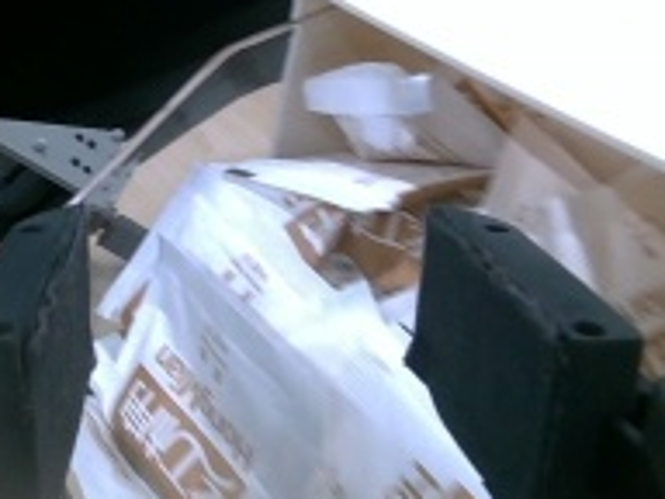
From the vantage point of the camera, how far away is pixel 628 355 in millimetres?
76

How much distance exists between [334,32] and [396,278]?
0.068 meters

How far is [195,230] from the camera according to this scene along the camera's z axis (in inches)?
7.41

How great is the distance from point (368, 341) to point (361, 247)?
0.036m

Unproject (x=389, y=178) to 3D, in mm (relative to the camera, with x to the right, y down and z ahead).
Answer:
(13, -17, 183)

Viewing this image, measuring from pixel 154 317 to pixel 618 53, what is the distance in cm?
11.7

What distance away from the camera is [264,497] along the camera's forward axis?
152mm

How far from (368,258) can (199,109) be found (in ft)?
0.197

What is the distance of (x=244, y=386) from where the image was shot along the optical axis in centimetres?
16.4

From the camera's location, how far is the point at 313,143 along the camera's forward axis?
0.212 m

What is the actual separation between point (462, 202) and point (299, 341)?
60mm

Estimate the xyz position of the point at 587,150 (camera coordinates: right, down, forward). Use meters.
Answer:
(0.059, -0.024, 0.191)

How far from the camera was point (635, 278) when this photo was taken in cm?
15.9

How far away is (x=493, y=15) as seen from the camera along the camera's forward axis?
177mm

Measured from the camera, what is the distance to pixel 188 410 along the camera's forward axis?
168 millimetres

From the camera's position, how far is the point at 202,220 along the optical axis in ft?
0.617

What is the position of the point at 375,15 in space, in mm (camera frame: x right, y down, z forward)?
(10, -55, 178)

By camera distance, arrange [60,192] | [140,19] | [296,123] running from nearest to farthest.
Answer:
1. [296,123]
2. [60,192]
3. [140,19]

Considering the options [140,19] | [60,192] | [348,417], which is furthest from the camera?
[140,19]

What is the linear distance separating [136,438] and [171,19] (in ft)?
2.249

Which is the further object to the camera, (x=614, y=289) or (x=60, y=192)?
(x=60, y=192)

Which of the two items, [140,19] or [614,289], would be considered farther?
[140,19]
